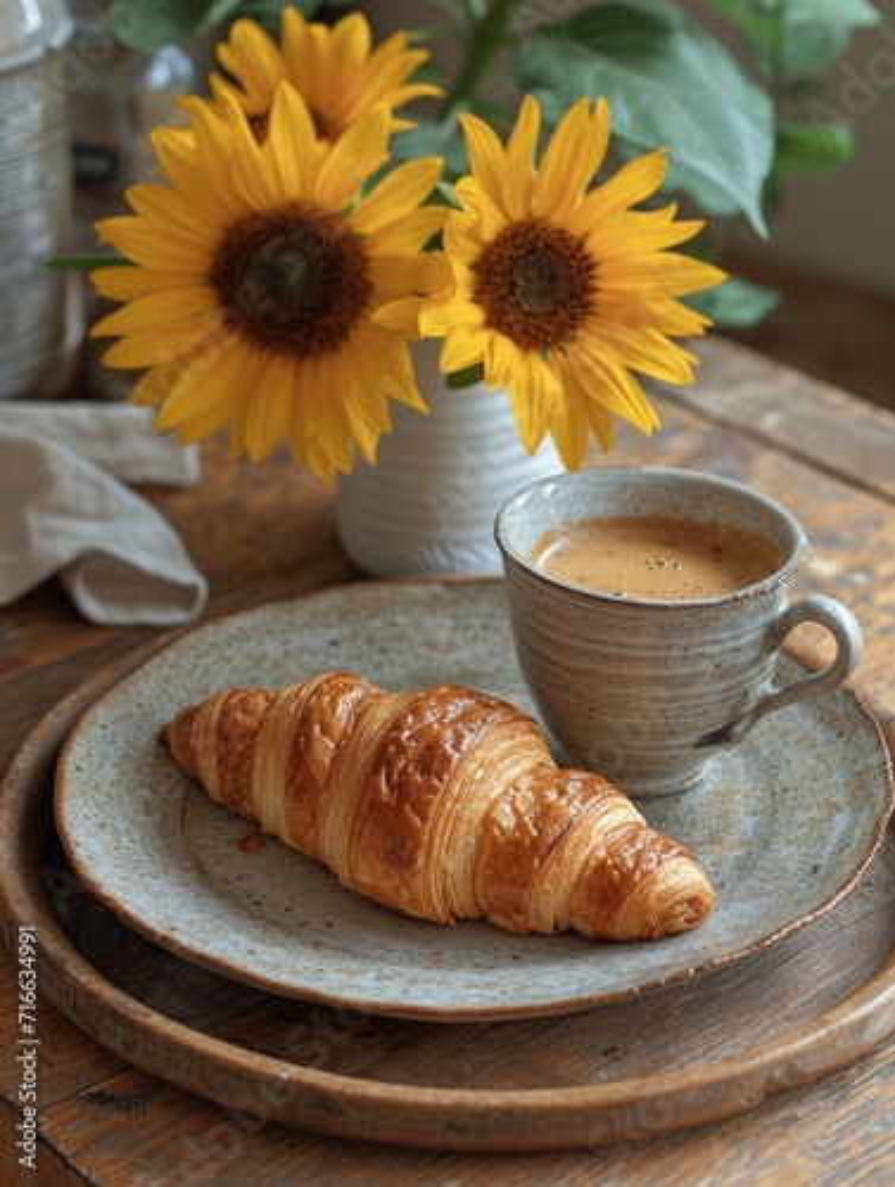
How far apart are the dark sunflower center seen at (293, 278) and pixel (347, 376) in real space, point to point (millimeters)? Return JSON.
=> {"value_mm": 36}
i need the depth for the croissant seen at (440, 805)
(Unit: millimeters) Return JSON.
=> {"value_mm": 799}
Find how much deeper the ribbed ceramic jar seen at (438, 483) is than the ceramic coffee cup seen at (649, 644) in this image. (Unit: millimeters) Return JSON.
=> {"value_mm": 156}
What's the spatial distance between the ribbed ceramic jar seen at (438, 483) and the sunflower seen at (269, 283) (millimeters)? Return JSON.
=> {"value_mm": 118}
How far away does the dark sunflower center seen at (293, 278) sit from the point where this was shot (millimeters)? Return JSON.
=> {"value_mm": 891}
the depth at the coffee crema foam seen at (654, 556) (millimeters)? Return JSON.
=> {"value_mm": 873}
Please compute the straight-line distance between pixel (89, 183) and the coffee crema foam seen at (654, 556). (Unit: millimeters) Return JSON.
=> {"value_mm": 416}
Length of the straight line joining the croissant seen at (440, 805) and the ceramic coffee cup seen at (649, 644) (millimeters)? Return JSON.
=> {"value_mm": 81}
